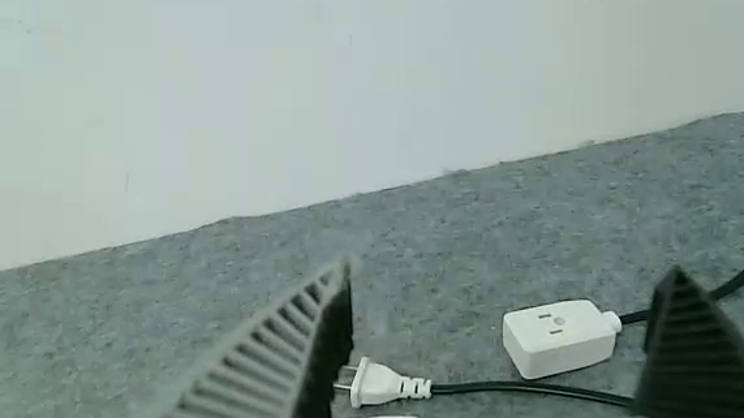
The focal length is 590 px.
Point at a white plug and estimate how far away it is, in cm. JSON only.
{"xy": [554, 339], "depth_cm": 28.5}
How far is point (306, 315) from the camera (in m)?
0.103
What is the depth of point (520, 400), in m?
0.281
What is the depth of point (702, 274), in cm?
34.2
